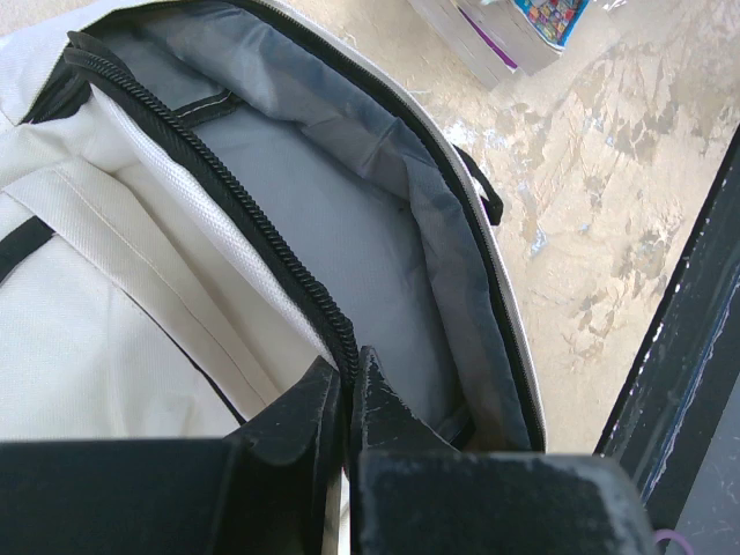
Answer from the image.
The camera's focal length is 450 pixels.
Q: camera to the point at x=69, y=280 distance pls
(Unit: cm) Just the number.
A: 21.3
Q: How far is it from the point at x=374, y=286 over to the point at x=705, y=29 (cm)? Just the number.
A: 40.2
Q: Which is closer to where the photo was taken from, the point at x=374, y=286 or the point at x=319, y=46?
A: point at x=319, y=46
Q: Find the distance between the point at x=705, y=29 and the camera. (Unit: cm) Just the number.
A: 40.6
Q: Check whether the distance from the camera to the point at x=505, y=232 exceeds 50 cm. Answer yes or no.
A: No.
